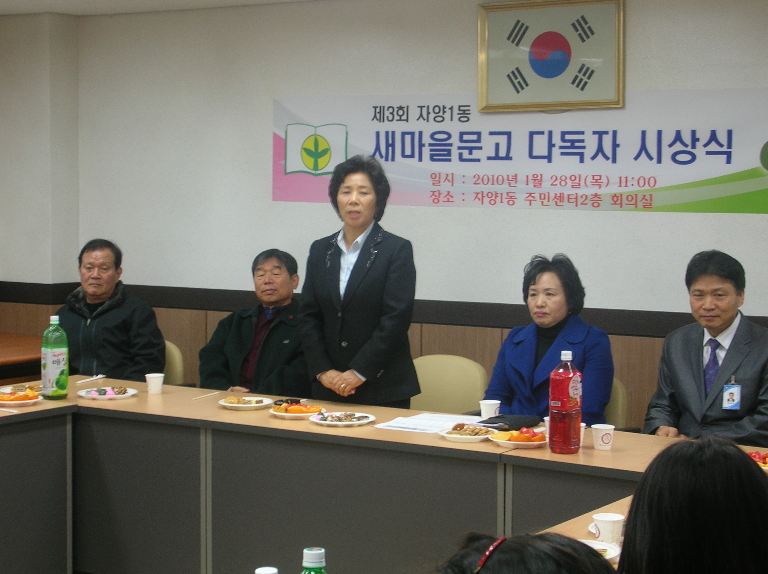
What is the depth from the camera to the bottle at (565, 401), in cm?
491.1
